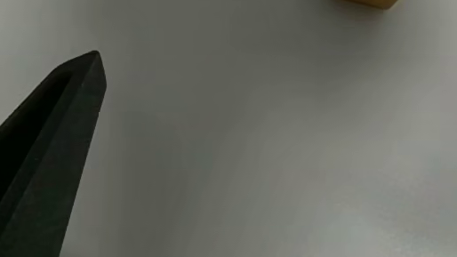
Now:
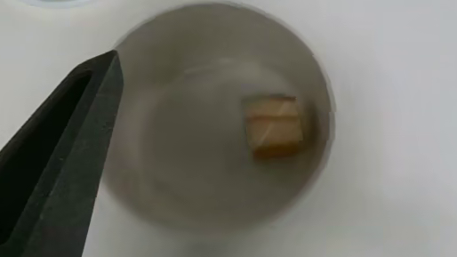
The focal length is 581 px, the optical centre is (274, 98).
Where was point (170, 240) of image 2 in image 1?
out of view
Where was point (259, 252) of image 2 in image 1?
out of view
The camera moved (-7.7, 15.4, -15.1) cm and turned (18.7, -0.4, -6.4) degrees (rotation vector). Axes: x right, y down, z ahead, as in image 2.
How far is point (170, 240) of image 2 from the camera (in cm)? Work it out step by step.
Match in image 1: out of view, so can't triangulate
Estimated depth: about 30.2 cm
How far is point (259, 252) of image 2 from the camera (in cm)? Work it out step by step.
Match in image 1: out of view, so can't triangulate
Estimated depth: about 30.2 cm
